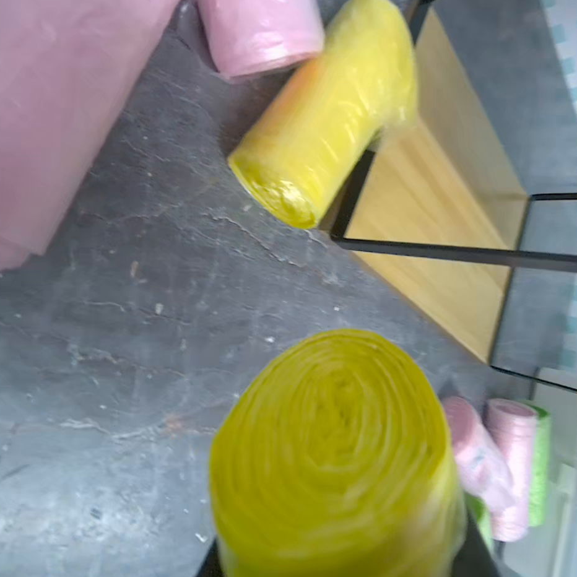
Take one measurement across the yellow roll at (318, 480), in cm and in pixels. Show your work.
Actual size ≈ 4.0 cm
Endpoints: (209, 480), (459, 480)
Size in pixels = 459 − 209 = 250 px
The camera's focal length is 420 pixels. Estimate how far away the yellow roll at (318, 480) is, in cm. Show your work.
Distance from the camera = focal length × actual size / size in pixels = 420 × 4.0 / 250 = 6.7 cm
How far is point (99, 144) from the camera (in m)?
0.144
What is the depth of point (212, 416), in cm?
22.5
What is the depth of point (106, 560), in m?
0.191
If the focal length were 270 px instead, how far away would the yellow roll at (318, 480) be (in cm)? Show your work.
Distance from the camera = focal length × actual size / size in pixels = 270 × 4.0 / 250 = 4.3 cm
